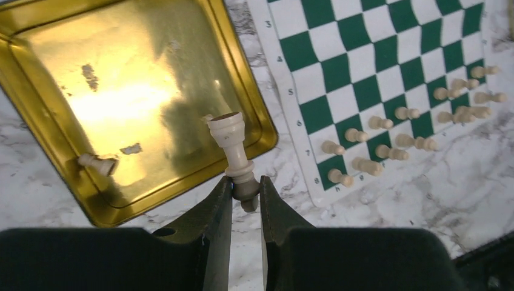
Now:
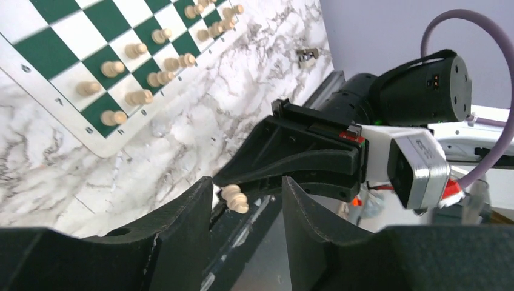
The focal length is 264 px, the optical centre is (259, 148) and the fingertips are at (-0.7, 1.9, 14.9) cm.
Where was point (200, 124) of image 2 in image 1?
[405, 204]
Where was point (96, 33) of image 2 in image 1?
[354, 103]
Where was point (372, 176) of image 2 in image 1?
out of view
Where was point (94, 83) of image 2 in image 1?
[336, 143]
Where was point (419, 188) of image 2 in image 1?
out of view
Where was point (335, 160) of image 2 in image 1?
out of view
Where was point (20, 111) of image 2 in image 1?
[282, 153]
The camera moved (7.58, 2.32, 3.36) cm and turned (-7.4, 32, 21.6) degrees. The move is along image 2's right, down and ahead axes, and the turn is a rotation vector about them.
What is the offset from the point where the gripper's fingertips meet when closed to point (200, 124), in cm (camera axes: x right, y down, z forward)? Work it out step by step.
Match in image 1: (405, 204)
Lens distortion: small
Without the rotation = (405, 204) rotated by (7.4, -32, -21.6) degrees = (250, 140)
Shift in x = 250 - 200 = 50 px
Pixels from centre = 250 - 259 = -9 px
Depth = (focal length * move right - pixels from centre * move ahead) / shift = (264 * 7.58 - (-9) * 3.36) / 50 = (2001.12 - (-30.24)) / 50 = 2031.36 / 50 = 40.6 cm
Right of the camera = (x - centre x) * depth / focal length = (200 - 259) * 40.6 / 264 = -9.1 cm
Down from the camera = (y - centre y) * depth / focal length = (124 - 148) * 40.6 / 264 = -3.7 cm
Offset = (right, down, depth) - fingertips = (-9.1, -3.7, 40.6) - (-0.7, 1.9, 14.9) = (-8.4, -5.6, 25.7) cm
Would the fingertips close on that exact spot? no
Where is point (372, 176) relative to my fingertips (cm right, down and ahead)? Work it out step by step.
Match in image 1: out of view, so can't triangulate
Depth: about 22.8 cm
Right of the camera = (x - centre x) * depth / focal length = (372 - 259) * 22.8 / 264 = 9.8 cm
Down from the camera = (y - centre y) * depth / focal length = (176 - 148) * 22.8 / 264 = 2.4 cm
Offset = (right, down, depth) - fingertips = (9.8, 2.4, 22.8) - (-0.7, 1.9, 14.9) = (10.5, 0.5, 7.9) cm
Would the fingertips close on that exact spot? no
